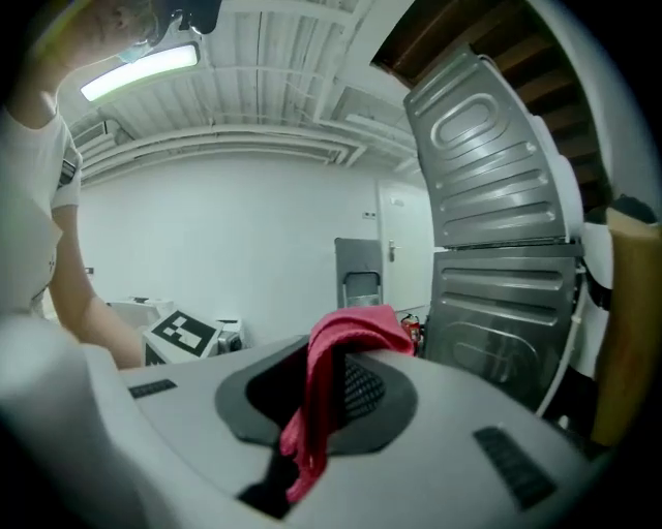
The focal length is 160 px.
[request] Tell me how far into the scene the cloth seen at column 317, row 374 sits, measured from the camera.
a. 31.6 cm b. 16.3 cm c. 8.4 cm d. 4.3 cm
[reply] c
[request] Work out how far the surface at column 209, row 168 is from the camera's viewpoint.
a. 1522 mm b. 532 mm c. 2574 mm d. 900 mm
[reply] a
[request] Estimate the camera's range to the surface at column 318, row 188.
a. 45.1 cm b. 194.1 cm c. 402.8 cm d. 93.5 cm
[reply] b
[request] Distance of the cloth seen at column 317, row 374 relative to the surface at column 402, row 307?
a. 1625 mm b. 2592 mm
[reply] b
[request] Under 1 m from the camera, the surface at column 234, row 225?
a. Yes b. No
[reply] b
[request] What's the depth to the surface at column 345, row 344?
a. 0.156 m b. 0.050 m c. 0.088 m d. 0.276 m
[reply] c
